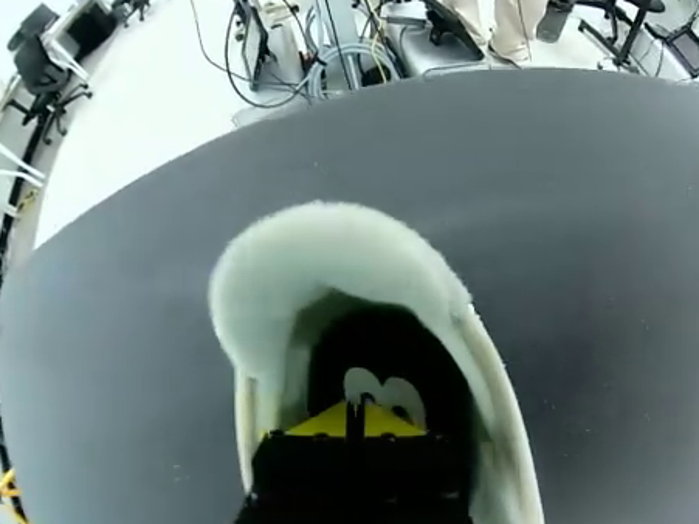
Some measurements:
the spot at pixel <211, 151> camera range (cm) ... 22
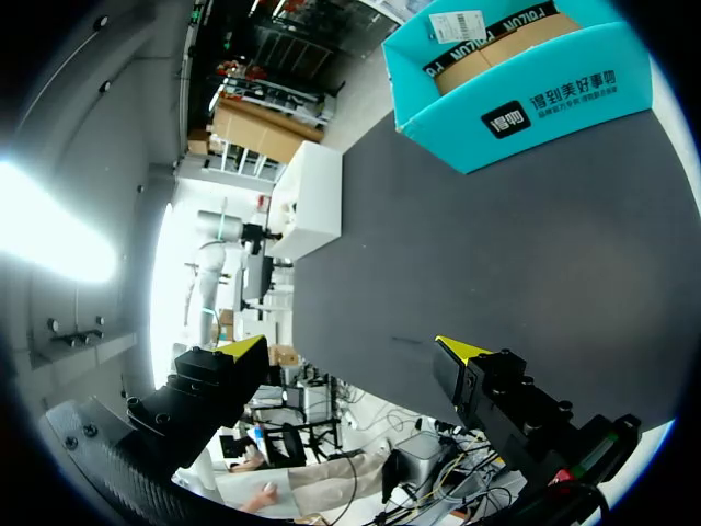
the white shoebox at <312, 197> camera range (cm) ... 64
